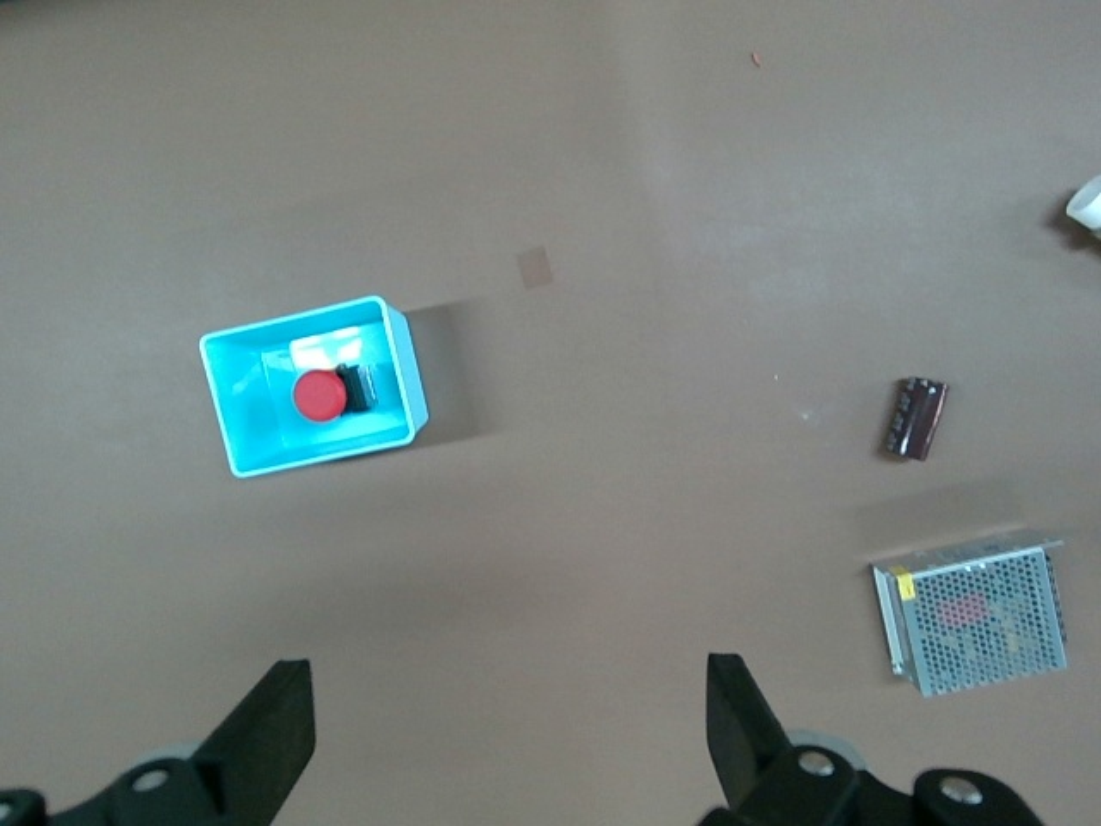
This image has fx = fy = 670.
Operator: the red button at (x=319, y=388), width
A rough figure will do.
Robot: 4 cm.
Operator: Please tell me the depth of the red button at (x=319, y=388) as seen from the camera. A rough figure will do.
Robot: 47 cm.
